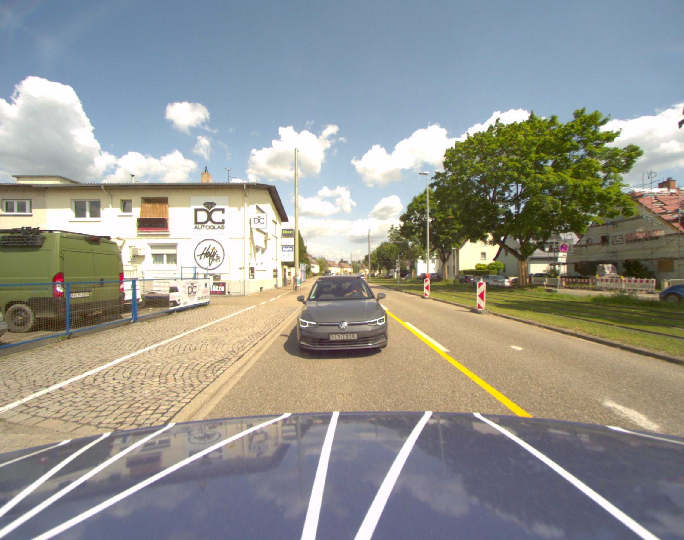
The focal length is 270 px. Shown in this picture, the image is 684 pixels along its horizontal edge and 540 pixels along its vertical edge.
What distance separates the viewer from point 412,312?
36.9 feet

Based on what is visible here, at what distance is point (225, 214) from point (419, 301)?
43.9ft

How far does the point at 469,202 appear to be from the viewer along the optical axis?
78.6ft

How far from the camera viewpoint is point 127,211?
17.8 metres

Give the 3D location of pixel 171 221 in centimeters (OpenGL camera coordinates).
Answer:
(-1116, 314, -1769)

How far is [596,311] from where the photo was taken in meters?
11.6

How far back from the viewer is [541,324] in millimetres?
8302

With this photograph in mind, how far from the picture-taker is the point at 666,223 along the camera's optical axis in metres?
25.0

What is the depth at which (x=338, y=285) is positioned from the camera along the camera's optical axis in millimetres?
6711

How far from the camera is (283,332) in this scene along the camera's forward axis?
26.1 feet

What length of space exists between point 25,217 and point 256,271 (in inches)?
597

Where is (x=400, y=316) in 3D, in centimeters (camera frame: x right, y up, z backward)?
(213, -170, -1008)

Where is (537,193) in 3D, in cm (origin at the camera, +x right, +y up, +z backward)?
(1300, 509, -1863)

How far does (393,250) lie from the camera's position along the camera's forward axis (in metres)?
72.1

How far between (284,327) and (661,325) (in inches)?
466

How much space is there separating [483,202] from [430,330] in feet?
61.6

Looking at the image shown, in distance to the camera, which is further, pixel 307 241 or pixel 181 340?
pixel 307 241

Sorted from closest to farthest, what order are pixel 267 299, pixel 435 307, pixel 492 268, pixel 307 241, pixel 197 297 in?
pixel 197 297
pixel 435 307
pixel 267 299
pixel 492 268
pixel 307 241

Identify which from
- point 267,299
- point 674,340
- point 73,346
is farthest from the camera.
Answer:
point 267,299

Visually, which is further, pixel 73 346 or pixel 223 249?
pixel 223 249

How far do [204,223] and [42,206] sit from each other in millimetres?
10663

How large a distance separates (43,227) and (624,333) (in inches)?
1156

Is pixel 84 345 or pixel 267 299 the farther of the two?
pixel 267 299
